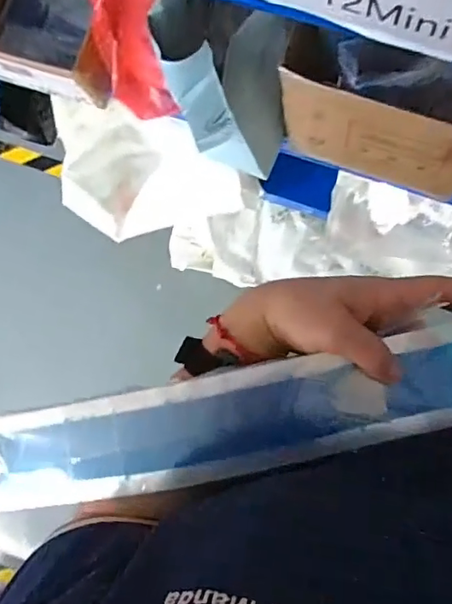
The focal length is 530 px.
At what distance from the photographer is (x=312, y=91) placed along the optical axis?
55.7 centimetres

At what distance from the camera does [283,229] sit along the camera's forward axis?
1.278 meters

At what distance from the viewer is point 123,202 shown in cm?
112.9

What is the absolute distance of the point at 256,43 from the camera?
1.850ft

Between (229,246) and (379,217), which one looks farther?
(229,246)

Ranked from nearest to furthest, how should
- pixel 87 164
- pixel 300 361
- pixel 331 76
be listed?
pixel 300 361 → pixel 331 76 → pixel 87 164

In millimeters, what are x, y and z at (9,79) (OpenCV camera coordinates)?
(-310, -317, 782)

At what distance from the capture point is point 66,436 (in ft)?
1.205

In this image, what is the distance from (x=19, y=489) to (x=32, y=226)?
197.3cm

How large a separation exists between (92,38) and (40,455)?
552mm

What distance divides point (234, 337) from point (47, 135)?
3.141 feet

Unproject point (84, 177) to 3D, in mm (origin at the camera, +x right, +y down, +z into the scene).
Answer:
(-266, -233, 1012)

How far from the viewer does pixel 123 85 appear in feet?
2.504

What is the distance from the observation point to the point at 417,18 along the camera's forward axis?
349 millimetres

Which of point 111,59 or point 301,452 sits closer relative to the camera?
point 301,452

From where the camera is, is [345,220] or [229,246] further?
[229,246]

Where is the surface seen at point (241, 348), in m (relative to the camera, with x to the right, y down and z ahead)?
(0.011, 0.032, 0.368)

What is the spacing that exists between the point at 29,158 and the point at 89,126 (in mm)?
592

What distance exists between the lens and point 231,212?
4.266 feet

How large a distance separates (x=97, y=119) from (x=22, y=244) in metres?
1.310

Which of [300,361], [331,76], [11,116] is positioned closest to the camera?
[300,361]

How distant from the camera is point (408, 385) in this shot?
34.2cm

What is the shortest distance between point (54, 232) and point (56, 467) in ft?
6.494
